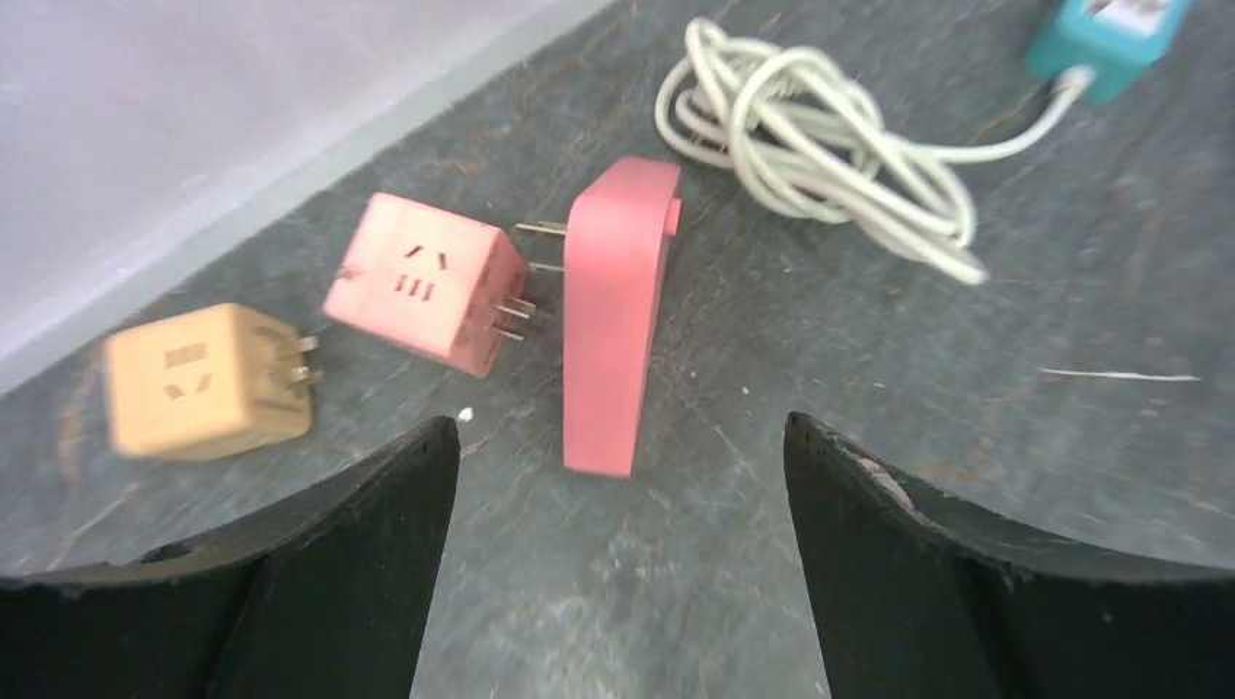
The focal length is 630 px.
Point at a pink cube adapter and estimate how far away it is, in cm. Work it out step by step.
Pixel: (421, 299)
Edges: (348, 246), (505, 309)
Size in pixels = √((505 - 348)² + (309 - 246)²) = 169 px
Real size ≈ 7.1 cm
Distance from the camera = focal length · real size / size in pixels = 630 · 7.1 / 169 = 26.5 cm
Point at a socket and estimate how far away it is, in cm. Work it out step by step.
Pixel: (612, 335)
Edges: (564, 306), (655, 323)
Size in pixels = √((655 - 564)² + (323 - 306)²) = 93 px
Real size ≈ 3.1 cm
Distance from the camera = focal length · real size / size in pixels = 630 · 3.1 / 93 = 21.0 cm
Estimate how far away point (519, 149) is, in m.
0.335
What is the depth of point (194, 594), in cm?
5.7
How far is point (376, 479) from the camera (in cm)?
10.2
